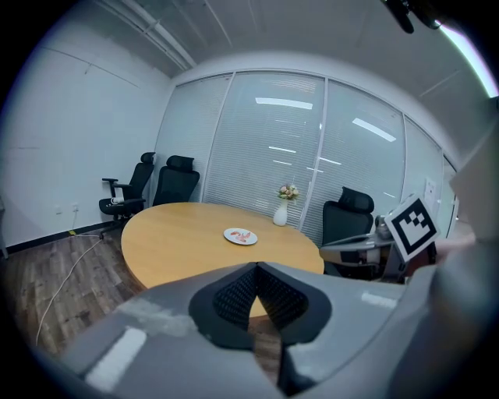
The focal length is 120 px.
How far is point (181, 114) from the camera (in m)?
1.236
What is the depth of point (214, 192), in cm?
121.2
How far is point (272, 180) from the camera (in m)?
1.054
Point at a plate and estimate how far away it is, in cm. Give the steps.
Position in the image: (238, 236)
Opposite edges: (223, 233), (257, 239)
Size in pixels = √((257 - 223)² + (239 - 233)²) = 35 px
Real size ≈ 15.3 cm
Distance from the camera = focal length × real size / size in pixels = 120 × 15.3 / 35 = 52.5 cm
